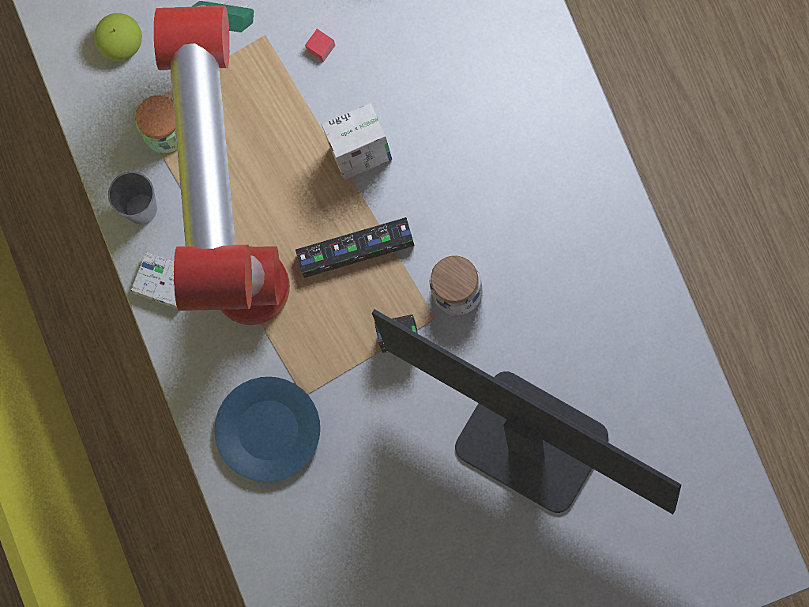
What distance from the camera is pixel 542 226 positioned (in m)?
4.928

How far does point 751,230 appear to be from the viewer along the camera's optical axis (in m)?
5.716

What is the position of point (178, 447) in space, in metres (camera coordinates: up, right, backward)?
(-0.284, -0.446, -5.708)

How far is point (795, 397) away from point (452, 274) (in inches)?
43.43

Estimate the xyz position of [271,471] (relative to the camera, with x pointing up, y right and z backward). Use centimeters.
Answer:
(-28.2, -22.3, -486.4)

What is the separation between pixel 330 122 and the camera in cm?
481.5

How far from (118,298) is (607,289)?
1261 millimetres

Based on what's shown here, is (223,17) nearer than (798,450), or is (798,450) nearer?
(223,17)

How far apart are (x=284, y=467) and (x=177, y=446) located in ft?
2.887

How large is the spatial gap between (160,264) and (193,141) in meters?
0.498

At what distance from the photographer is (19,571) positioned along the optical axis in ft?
14.271

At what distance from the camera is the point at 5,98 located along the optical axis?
5.865m

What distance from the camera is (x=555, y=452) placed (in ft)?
15.893

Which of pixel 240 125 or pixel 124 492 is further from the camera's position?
pixel 124 492

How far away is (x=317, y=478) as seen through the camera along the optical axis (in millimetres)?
4872

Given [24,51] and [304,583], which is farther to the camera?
[24,51]

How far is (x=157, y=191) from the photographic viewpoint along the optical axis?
4983 mm
